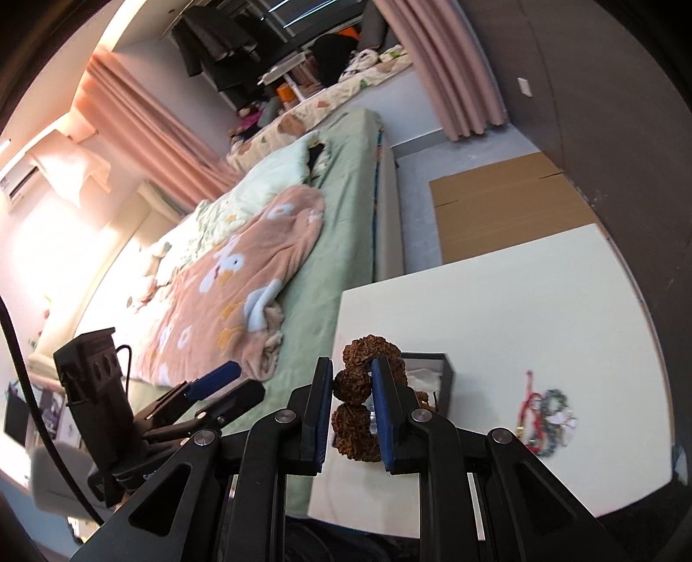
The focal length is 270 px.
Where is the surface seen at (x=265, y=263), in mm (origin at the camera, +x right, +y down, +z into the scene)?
(-193, -81, 591)

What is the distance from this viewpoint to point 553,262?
10.81 inches

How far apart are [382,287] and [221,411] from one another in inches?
12.48

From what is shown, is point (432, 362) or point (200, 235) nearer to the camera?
point (432, 362)

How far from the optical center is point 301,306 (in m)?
0.51

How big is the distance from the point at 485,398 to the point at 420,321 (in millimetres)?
138

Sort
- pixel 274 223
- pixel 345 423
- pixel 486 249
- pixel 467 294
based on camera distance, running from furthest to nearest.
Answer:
pixel 486 249 > pixel 274 223 > pixel 467 294 > pixel 345 423

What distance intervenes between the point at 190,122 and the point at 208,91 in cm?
58.4

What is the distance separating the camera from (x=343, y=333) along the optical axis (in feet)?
1.35

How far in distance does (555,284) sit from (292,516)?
0.46 m

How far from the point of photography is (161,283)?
114.9 centimetres

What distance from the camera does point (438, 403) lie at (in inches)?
9.00

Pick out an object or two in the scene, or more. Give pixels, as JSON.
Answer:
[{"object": "brown bead bracelet", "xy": [357, 389]}]

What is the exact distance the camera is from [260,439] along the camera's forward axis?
64 millimetres

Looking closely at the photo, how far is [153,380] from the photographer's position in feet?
2.16

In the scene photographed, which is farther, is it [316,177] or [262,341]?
[316,177]

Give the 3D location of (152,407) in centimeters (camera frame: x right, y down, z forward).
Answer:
(-18.8, 10.3, 18.7)

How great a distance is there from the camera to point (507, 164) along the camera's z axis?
103.6cm
